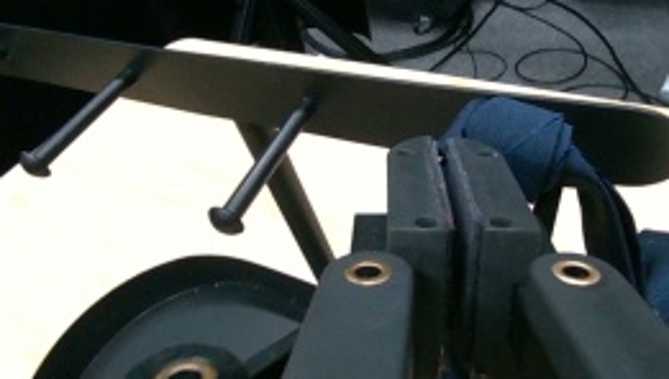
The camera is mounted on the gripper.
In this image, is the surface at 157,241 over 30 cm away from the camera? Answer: yep
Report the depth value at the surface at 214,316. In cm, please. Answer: It's roughly 33.9 cm from the lens.
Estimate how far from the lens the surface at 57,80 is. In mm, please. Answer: About 202 mm from the camera.
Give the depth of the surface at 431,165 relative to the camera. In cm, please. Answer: 9.7 cm from the camera.
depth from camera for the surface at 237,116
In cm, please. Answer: 16.8 cm.
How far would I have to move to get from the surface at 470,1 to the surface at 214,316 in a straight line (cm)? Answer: approx 161.6 cm
